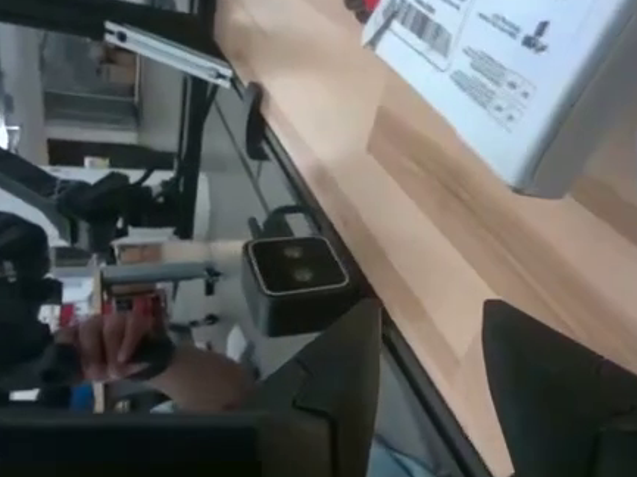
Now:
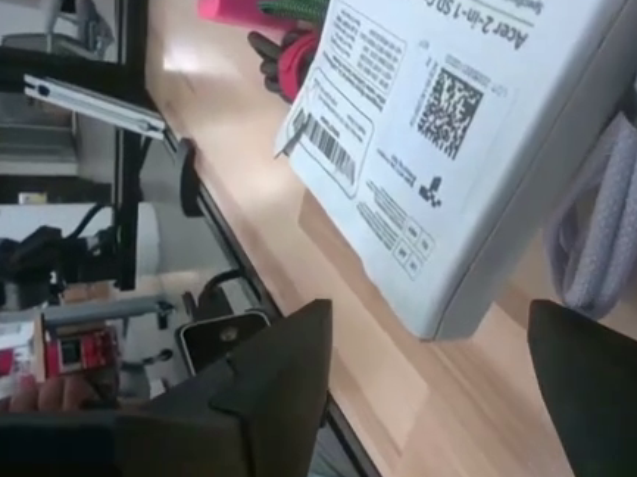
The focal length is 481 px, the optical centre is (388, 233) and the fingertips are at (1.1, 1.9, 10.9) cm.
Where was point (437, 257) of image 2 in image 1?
[538, 102]
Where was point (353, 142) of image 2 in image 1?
[450, 13]
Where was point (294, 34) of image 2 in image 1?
out of view
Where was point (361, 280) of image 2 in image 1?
[428, 192]
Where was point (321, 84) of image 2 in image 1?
out of view
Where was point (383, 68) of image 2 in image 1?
out of view
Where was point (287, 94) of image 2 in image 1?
[368, 6]
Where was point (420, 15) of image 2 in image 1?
out of view
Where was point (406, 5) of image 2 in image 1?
out of view
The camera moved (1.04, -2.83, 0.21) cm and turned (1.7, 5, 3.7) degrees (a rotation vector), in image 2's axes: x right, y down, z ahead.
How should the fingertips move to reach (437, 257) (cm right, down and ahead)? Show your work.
Same point in image 1: (538, 102)
Lens distortion: small
Without the rotation = (538, 102) rotated by (-1.7, -5, -3.7) degrees = (484, 112)
Disparity in y = 112 − 257 = -145 px
Pixels from centre = 112 − 233 = -121 px
Depth = (focal length × move down − pixels from centre × move ahead) ÷ disparity = (481 × (-2.83) − (-121) × 0.21) ÷ (-145) = (-1361.23 − (-25.41)) ÷ (-145) = -1335.82 ÷ (-145) = 9.2 cm
Right of the camera = (x − centre x) × depth ÷ focal length = (437 − 388) × 9.2 ÷ 481 = 0.9 cm
Down from the camera = (y − centre y) × depth ÷ focal length = (257 − 233) × 9.2 ÷ 481 = 0.5 cm
From the fingertips = (right, down, depth) − fingertips = (0.9, 0.5, 9.2) − (1.1, 1.9, 10.9) = (-0.2, -1.4, -1.7) cm
Is that point where the fingertips would close? no
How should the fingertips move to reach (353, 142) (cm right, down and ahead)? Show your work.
Same point in image 1: (450, 13)
Lens distortion: small
Without the rotation = (450, 13) rotated by (-1.7, -5, -3.7) degrees = (394, 29)
Disparity in y = 29 − 142 = -113 px
Pixels from centre = 29 − 233 = -204 px
Depth = (focal length × move down − pixels from centre × move ahead) ÷ disparity = (481 × (-2.83) − (-204) × 0.21) ÷ (-113) = (-1361.23 − (-42.84)) ÷ (-113) = -1318.39 ÷ (-113) = 11.7 cm
Right of the camera = (x − centre x) × depth ÷ focal length = (353 − 388) × 11.7 ÷ 481 = -0.9 cm
Down from the camera = (y − centre y) × depth ÷ focal length = (142 − 233) × 11.7 ÷ 481 = -2.2 cm
From the fingertips = (right, down, depth) − fingertips = (-0.9, -2.2, 11.7) − (1.1, 1.9, 10.9) = (-2.0, -4.1, 0.8) cm
Is that point where the fingertips would close? no
